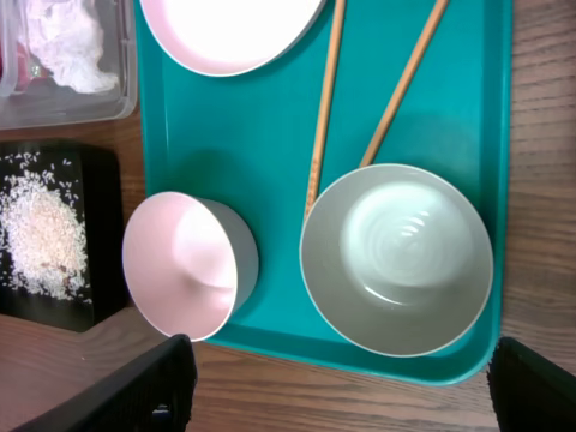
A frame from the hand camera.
Operator: By how much, and which way, is the pale grey-white round bowl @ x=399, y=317 off to the side of the gripper? No need to be exact.
Robot: 39 mm to the right to line up with the pale grey-white round bowl.
